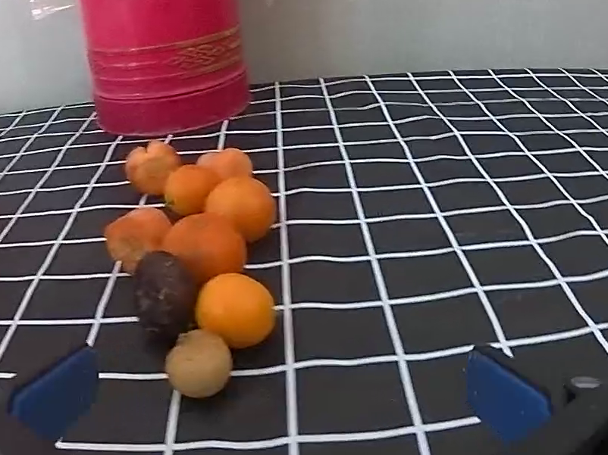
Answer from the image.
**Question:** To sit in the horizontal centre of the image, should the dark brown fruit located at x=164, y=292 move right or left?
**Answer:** right

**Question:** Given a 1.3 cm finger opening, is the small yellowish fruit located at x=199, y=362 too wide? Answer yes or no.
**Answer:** yes

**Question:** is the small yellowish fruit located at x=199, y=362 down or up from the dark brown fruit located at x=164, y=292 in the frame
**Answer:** down

